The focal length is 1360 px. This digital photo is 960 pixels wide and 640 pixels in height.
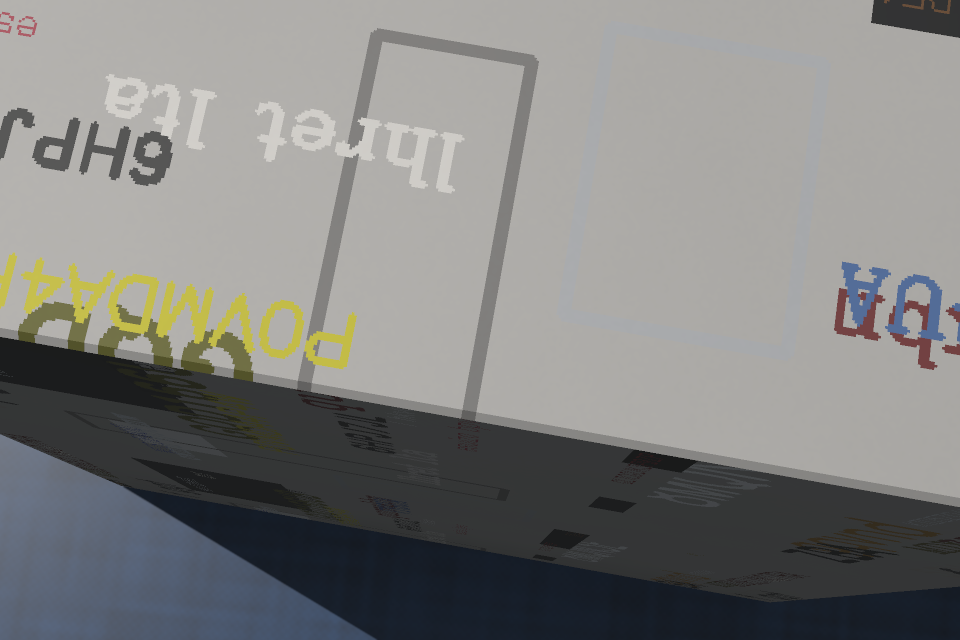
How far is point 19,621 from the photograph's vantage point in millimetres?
349

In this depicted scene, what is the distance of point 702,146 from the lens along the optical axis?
145 millimetres

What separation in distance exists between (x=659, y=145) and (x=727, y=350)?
23 millimetres

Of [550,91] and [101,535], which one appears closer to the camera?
[550,91]

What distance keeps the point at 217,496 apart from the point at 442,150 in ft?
0.667

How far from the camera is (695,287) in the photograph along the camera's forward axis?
0.465 ft

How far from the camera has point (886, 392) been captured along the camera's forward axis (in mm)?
140

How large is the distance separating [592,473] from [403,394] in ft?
0.112

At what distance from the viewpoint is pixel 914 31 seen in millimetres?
149

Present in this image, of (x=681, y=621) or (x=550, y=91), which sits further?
(x=681, y=621)

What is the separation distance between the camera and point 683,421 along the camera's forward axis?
139 millimetres

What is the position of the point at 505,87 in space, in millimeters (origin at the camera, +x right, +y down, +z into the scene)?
(3, -25, 146)

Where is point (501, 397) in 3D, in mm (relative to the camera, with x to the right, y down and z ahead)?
(2, 8, 139)

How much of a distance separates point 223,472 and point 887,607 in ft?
0.617

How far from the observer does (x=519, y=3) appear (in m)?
0.149

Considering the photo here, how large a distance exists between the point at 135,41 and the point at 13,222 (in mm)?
23

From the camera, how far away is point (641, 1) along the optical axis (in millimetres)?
149

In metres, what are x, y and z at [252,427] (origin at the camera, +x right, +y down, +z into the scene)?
(-0.030, 0.014, 0.178)

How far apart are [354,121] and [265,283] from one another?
0.020 meters

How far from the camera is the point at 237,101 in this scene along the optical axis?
0.145 m
